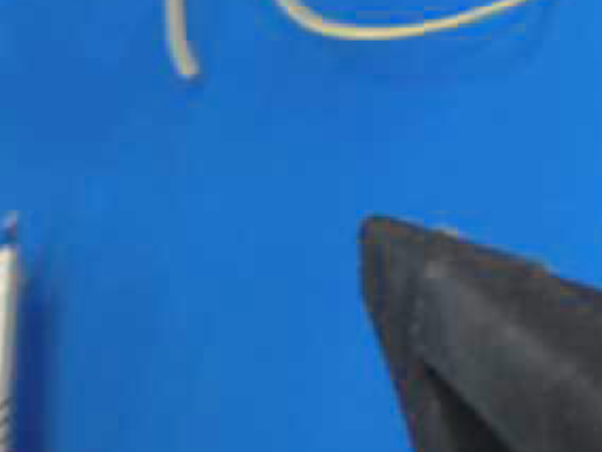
Out of pixel (13, 276) and pixel (206, 85), closest to the camera is pixel (13, 276).
Out of pixel (380, 26) and pixel (251, 283), closest to the camera is pixel (251, 283).
Seen from the camera, pixel (272, 279) lies at a depth of 398 mm.
Pixel (386, 32) appears at a camera distance of 452 mm.
The camera is separated from pixel (54, 122) by 424 mm.
Pixel (386, 32) and pixel (380, 26) are 10 mm apart.
